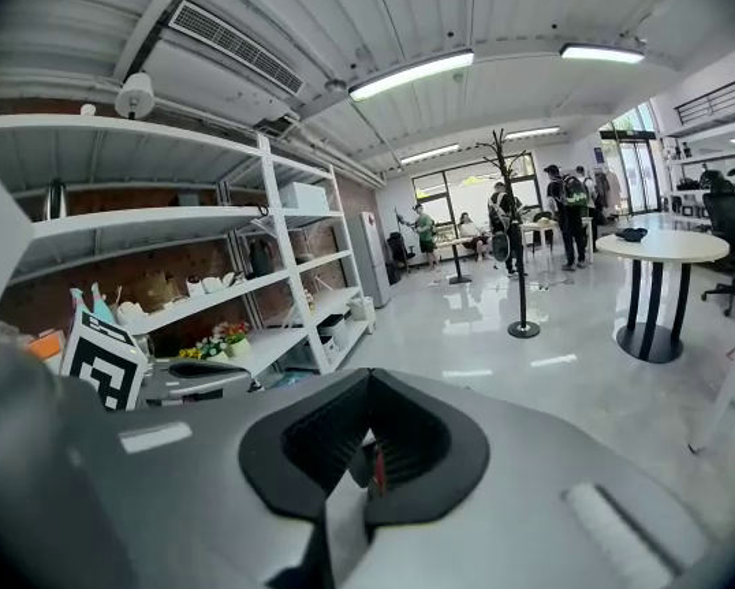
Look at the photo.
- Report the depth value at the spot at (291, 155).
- Estimated at 2435 mm.
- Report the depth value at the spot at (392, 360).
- Estimated at 1812 mm.
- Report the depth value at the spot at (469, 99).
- Estimated at 2086 mm.
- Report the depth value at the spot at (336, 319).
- Estimated at 1801 mm.
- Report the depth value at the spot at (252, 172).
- Estimated at 1387 mm.
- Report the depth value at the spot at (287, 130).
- Estimated at 1788 mm.
